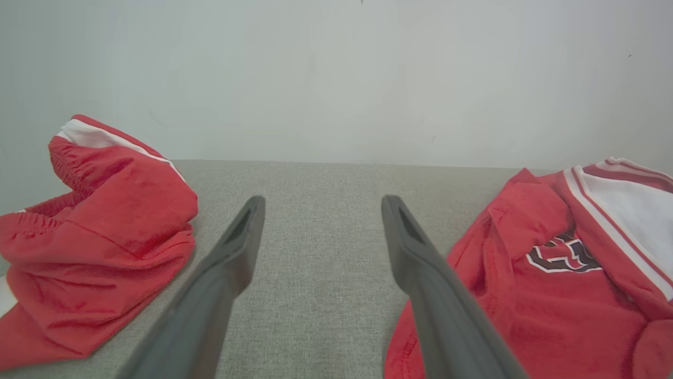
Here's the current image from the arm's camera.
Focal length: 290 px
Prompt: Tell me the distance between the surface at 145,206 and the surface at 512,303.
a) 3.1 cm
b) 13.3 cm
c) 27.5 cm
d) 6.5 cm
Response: c) 27.5 cm

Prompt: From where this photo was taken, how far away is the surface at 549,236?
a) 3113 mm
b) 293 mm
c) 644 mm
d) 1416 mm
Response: b) 293 mm

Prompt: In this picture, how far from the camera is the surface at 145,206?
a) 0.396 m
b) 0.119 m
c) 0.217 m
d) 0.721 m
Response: c) 0.217 m

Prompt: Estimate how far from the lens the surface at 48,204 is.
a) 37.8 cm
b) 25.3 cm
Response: b) 25.3 cm

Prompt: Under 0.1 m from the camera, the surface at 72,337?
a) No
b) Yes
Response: a) No

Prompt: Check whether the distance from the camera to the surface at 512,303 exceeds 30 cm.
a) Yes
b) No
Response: b) No

